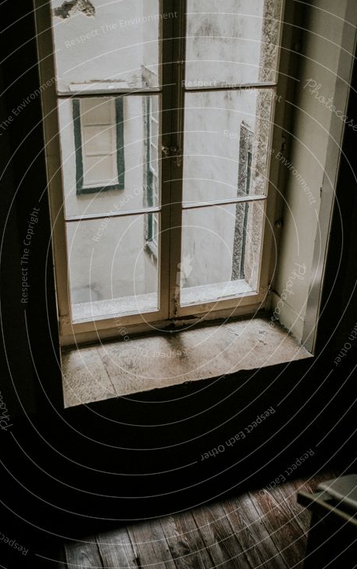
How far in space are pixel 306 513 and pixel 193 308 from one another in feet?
2.57

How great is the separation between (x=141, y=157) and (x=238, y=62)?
0.42 meters

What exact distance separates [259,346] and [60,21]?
3.91 feet

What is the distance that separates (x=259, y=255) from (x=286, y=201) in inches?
8.0

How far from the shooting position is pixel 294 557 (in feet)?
6.50

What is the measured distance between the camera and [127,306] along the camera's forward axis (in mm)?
2170

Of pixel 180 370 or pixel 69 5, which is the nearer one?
pixel 69 5

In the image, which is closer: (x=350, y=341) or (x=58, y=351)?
(x=58, y=351)

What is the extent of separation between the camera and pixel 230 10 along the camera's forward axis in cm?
193

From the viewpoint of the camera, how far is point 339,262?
2.13m

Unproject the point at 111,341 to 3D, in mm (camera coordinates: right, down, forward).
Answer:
(-227, 193, 2166)

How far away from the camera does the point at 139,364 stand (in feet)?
6.89

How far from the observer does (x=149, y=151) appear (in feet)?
6.53

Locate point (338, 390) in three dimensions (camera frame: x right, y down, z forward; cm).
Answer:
(60, 40, 239)

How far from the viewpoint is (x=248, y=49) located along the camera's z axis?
1.99m

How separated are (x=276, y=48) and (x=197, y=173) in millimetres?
444

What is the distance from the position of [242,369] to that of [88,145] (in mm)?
875

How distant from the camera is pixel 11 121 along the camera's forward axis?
5.22 feet

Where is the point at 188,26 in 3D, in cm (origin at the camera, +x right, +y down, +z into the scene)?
(3, -74, 187)

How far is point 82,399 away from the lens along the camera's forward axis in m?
1.98

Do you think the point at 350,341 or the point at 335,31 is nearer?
the point at 335,31
